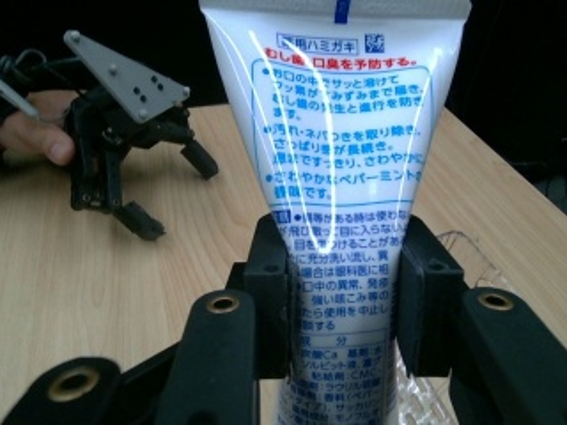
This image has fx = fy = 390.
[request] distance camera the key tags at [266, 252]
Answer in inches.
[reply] No key tags visible
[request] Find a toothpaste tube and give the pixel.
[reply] [339, 160]
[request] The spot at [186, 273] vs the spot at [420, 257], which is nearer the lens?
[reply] The spot at [420, 257]
